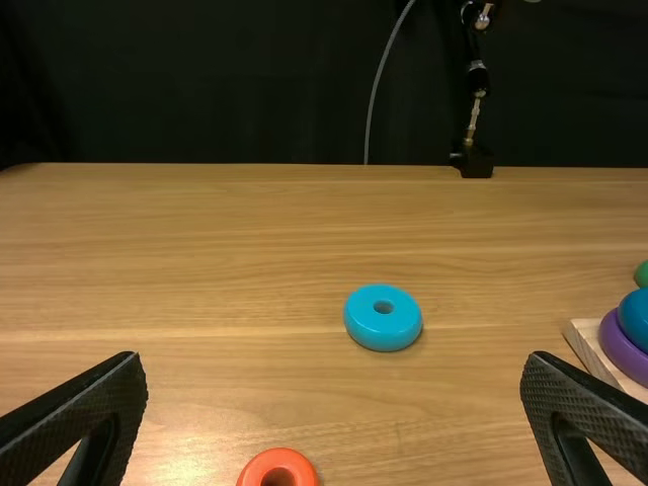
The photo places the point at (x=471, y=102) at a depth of 609 mm.
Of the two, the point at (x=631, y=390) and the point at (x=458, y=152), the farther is the point at (x=458, y=152).
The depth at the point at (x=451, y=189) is 553 mm.
